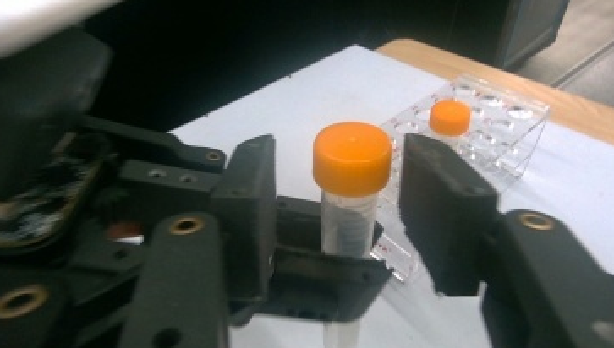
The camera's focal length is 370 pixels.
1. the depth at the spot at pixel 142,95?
31.1 in
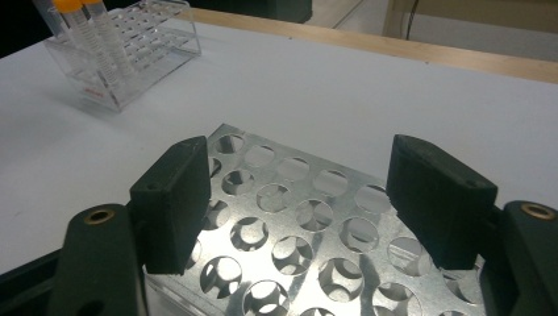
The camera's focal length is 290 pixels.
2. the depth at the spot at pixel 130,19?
14.2 in
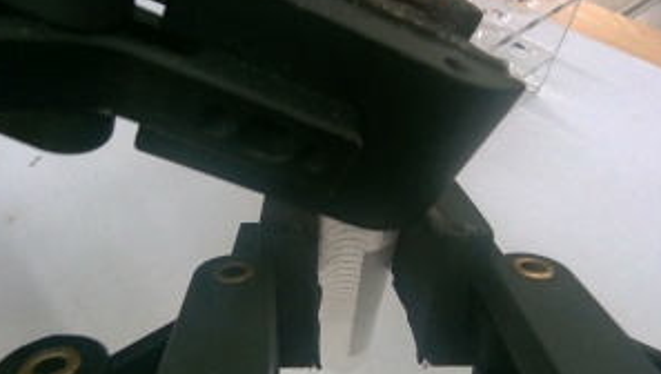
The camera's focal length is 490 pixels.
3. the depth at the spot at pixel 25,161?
10.2 in
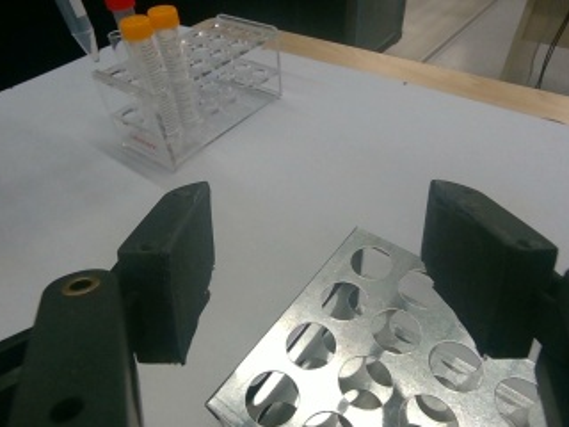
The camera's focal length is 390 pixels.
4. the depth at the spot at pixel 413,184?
12.3 in
